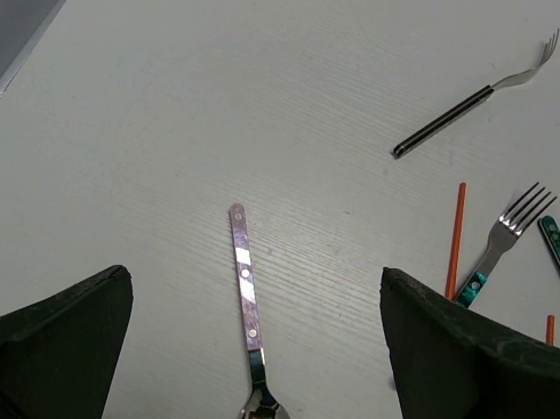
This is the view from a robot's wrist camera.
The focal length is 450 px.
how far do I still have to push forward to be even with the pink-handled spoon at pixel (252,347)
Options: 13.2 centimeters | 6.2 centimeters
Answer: 6.2 centimeters
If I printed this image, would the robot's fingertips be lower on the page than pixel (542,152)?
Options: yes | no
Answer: yes
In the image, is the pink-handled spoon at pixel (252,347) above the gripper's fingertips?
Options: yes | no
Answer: no
